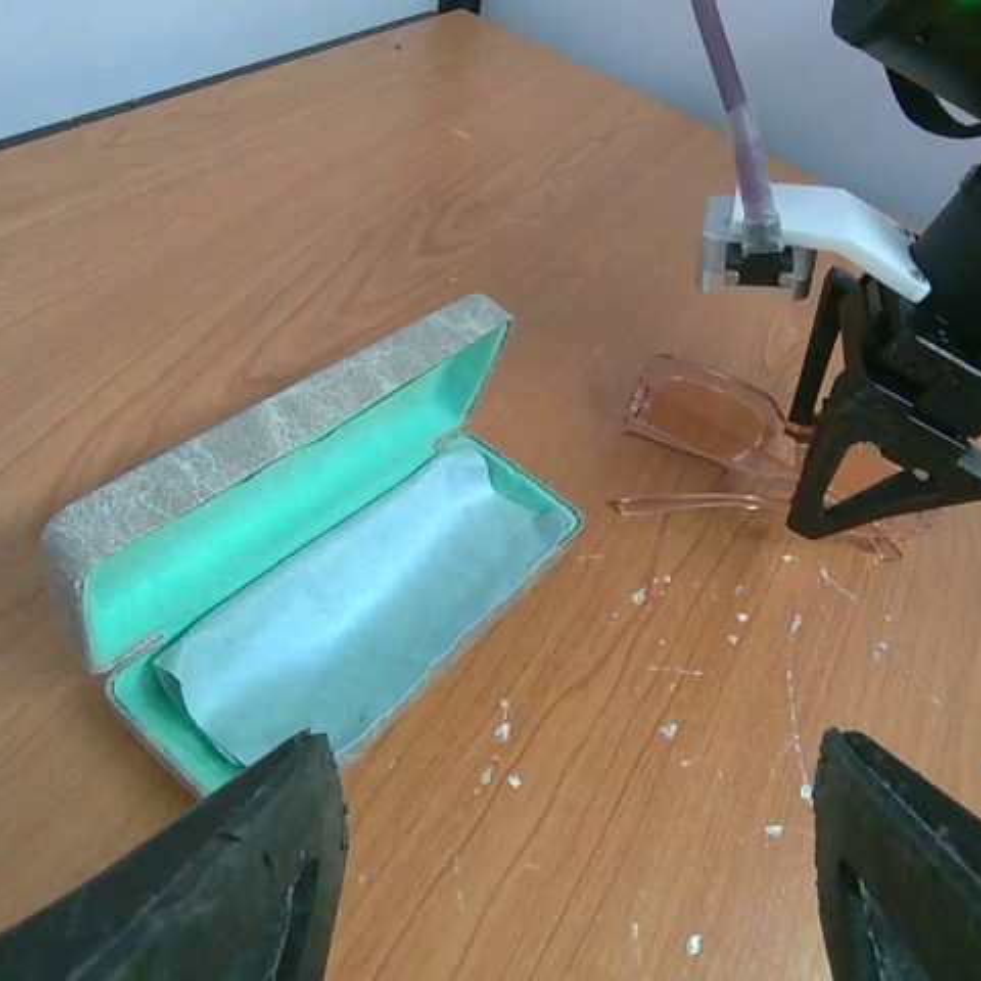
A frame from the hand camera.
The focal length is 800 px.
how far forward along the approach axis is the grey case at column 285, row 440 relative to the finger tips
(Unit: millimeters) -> around 128 millimeters
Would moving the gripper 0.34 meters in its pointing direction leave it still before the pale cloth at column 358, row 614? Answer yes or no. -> no
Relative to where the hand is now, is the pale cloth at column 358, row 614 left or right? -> left
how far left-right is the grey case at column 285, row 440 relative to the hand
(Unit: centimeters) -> 7.8 centimeters to the left
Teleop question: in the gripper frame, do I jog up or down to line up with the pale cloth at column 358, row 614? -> down
